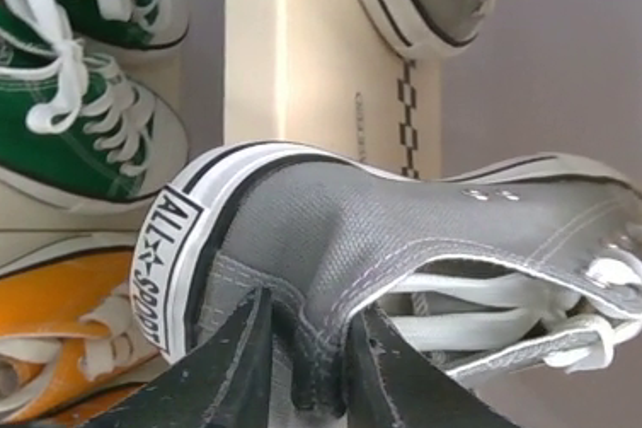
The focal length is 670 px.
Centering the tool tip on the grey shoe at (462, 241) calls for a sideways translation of 34 millimeters right.
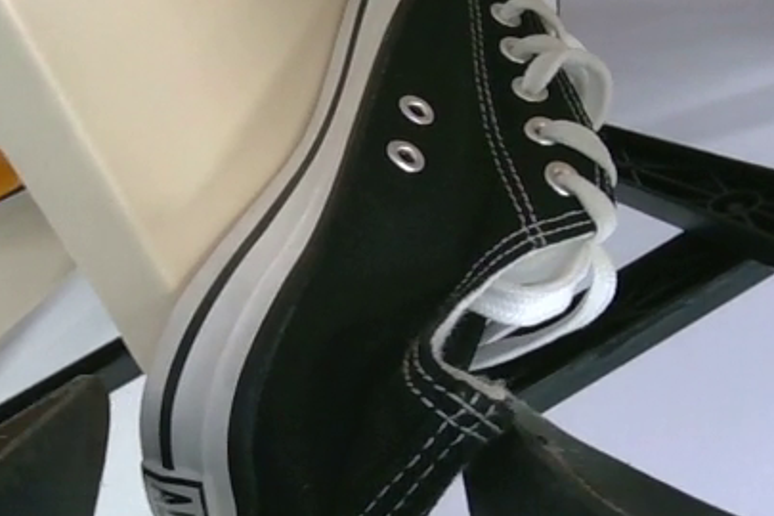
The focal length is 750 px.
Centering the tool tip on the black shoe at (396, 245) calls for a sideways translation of 23 millimeters right.
